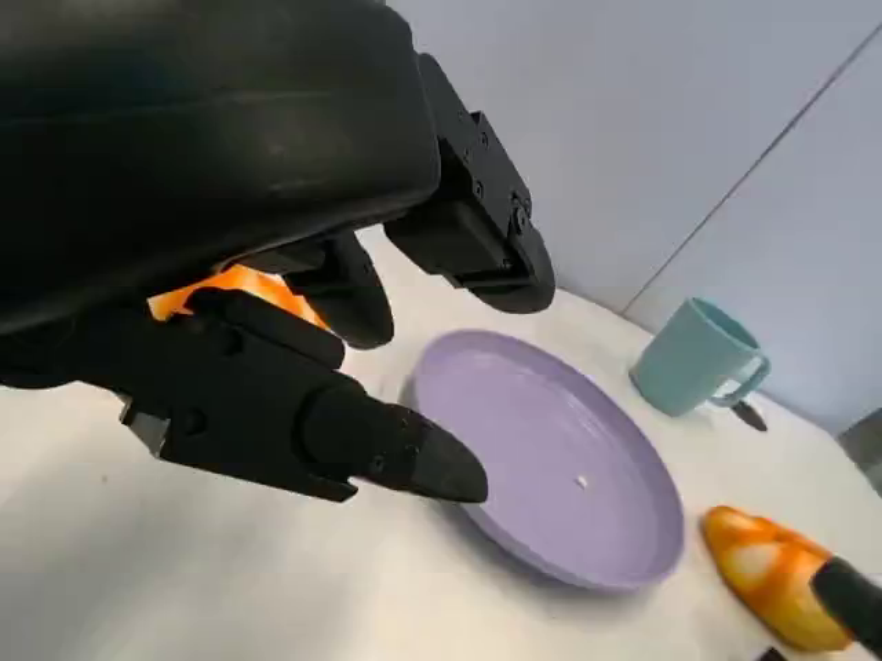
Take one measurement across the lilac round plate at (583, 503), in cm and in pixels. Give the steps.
Physical size: about 19.6 cm
Edge pixels: (429, 347), (660, 578)
Apparent size = sqrt((660 - 429)^2 + (578 - 347)^2) = 327 px
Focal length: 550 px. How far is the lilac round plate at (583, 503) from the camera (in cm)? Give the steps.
Distance from the camera = focal length * physical size / apparent size = 550 * 19.6 / 327 = 33.0 cm
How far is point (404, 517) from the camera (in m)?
0.28
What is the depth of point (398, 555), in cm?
26.3
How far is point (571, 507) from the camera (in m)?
0.34
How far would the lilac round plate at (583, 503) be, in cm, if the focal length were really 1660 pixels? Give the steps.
Distance from the camera = focal length * physical size / apparent size = 1660 * 19.6 / 327 = 99.5 cm
